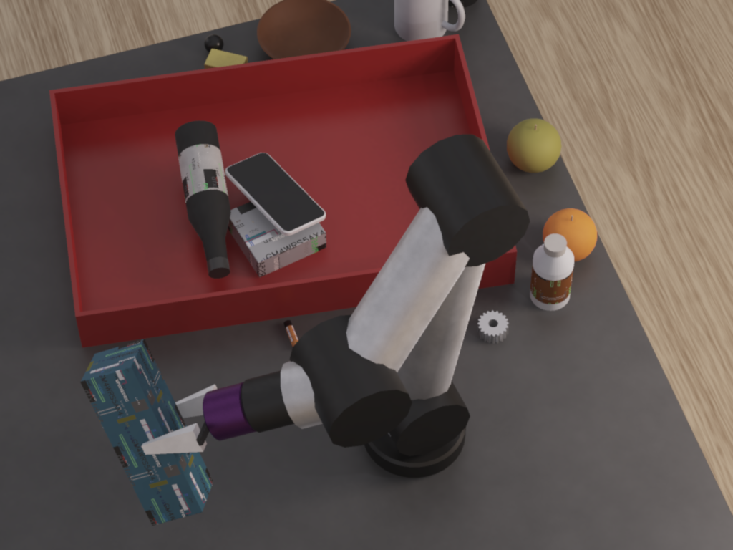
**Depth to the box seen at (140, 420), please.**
The box seen at (140, 420) is at a depth of 2.45 m.

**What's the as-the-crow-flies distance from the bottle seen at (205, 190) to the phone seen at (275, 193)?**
As the crow flies, the bottle seen at (205, 190) to the phone seen at (275, 193) is 0.10 m.

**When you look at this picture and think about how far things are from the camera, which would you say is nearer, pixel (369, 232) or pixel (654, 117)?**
Of pixel (654, 117) and pixel (369, 232), the one nearer the lens is pixel (369, 232).

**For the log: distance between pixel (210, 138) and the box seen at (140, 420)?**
The direct distance between pixel (210, 138) and the box seen at (140, 420) works out to 0.62 m.

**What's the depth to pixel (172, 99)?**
Seen from the camera, pixel (172, 99) lies at a depth of 3.08 m.

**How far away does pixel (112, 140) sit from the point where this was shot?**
Pixel (112, 140) has a depth from the camera of 3.06 m.

